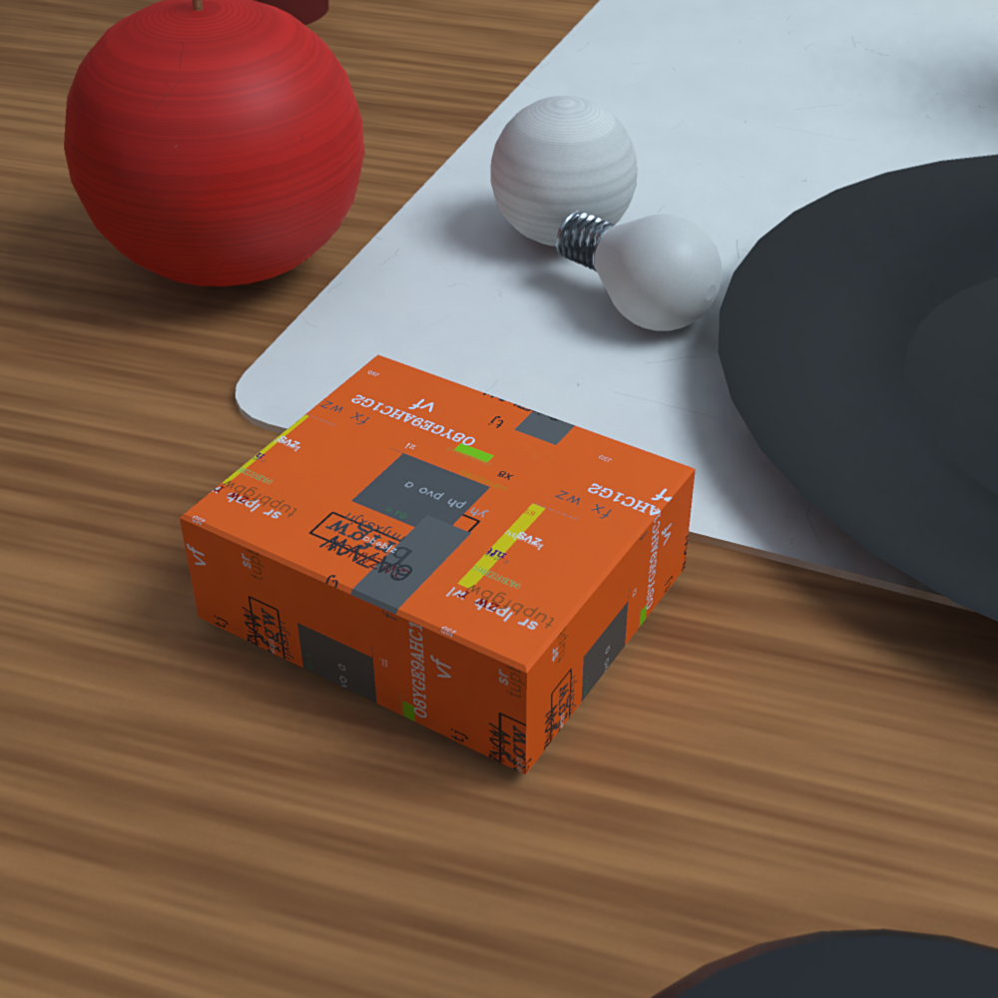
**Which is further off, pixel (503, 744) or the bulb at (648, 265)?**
the bulb at (648, 265)

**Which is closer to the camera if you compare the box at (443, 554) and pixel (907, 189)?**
the box at (443, 554)

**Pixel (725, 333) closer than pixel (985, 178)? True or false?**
true

